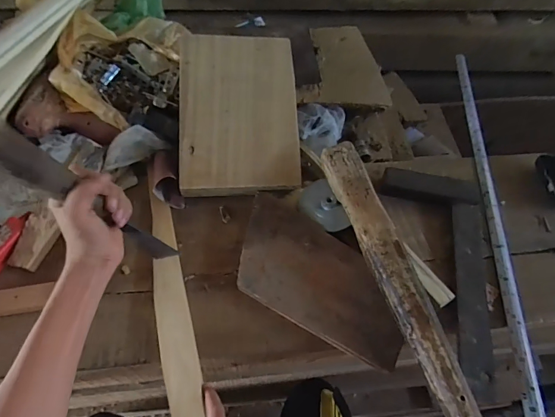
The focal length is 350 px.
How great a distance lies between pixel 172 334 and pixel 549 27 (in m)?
1.19

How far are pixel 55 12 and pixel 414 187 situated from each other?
68.3 centimetres

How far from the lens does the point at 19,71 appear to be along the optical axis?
571 millimetres

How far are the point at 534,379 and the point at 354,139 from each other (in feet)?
1.44

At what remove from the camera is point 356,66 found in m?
0.71

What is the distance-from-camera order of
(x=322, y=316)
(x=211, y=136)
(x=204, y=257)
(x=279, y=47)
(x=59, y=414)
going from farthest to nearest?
(x=279, y=47)
(x=211, y=136)
(x=204, y=257)
(x=322, y=316)
(x=59, y=414)

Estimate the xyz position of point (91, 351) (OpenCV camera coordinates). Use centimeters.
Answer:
(-22.1, 17.0, 42.3)

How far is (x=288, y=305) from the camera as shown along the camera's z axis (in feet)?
1.48

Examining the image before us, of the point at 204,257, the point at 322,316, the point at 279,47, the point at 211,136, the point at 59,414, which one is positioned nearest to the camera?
the point at 59,414

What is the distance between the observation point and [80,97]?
564 mm

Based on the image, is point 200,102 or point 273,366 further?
point 200,102

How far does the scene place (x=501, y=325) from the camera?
1.476ft

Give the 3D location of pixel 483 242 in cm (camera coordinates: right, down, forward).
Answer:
(30.3, 5.0, 52.0)

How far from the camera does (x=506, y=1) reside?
94.9cm

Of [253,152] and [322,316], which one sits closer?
[322,316]

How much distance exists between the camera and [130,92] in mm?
612

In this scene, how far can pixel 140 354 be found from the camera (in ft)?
1.39

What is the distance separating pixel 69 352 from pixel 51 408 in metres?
0.04

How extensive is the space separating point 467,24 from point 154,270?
3.455ft

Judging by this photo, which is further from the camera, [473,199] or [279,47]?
[279,47]

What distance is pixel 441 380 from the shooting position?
1.218ft

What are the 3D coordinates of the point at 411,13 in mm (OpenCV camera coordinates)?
(391, -565, 1031)

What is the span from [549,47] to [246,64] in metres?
0.95
